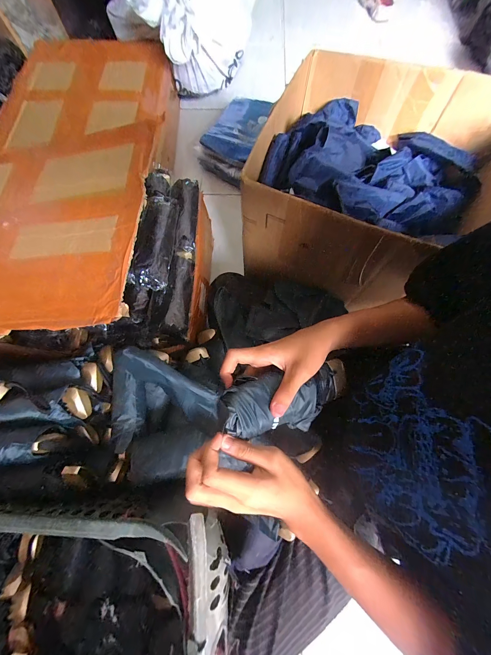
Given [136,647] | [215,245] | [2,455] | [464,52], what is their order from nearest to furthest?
1. [2,455]
2. [136,647]
3. [215,245]
4. [464,52]

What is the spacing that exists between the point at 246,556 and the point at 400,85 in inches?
35.60

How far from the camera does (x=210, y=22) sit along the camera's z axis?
68.1 cm

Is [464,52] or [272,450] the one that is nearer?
[272,450]

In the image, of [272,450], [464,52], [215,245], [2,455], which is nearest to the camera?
[272,450]

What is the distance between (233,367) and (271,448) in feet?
0.313

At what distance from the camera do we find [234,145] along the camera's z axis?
0.721m

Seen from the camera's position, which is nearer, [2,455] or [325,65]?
[2,455]

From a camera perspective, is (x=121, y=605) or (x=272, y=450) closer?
(x=272, y=450)

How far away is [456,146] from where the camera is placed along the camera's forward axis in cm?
51.4

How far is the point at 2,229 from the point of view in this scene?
1.410ft

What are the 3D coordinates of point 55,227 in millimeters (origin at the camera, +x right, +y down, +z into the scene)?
(-301, -159, 406)

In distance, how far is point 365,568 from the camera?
0.250 m

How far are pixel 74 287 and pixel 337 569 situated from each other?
0.460m

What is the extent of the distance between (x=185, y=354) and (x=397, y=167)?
0.560 m

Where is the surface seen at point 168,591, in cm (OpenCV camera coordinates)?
(-7.3, 25.1, 24.3)

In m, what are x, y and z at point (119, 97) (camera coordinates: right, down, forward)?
(-0.320, -0.586, 0.651)

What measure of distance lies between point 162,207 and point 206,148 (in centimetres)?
40.5

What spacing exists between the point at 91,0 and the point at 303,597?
1.503 m

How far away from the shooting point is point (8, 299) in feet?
1.242

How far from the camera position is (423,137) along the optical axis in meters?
0.520

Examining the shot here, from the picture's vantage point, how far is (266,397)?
280mm

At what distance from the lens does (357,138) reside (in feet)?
1.724
